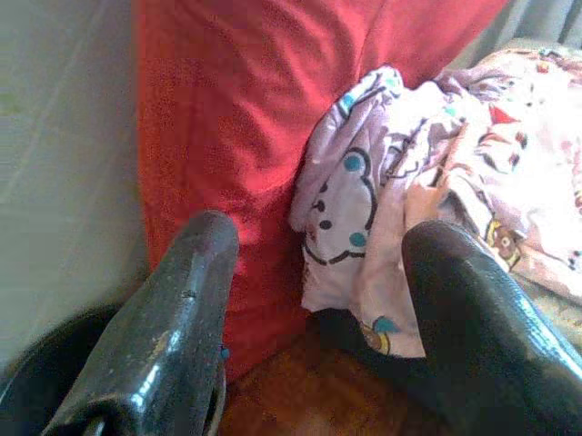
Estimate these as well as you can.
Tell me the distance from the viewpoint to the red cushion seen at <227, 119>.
approximately 14.4 inches
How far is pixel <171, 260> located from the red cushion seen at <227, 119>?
approximately 12.4 inches
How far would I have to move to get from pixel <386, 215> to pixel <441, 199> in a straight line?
approximately 3.5 inches
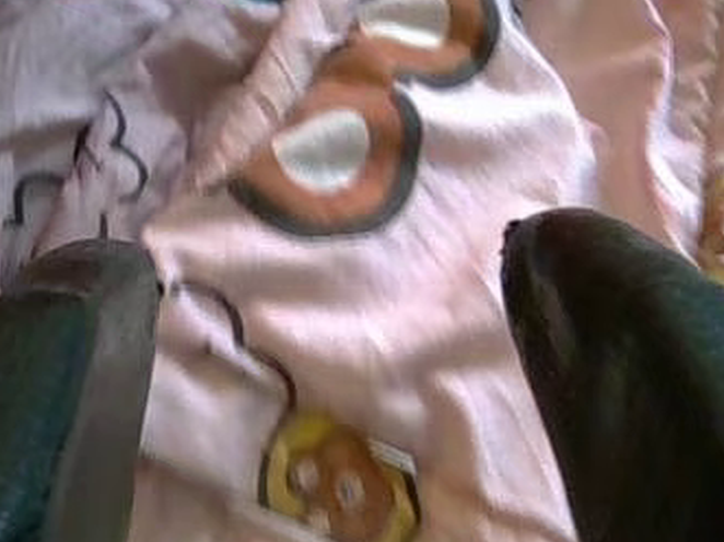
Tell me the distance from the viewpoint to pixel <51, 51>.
approximately 16.7 inches
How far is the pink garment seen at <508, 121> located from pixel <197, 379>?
approximately 7.0 inches
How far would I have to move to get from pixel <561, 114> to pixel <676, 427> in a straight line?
approximately 14.1 inches
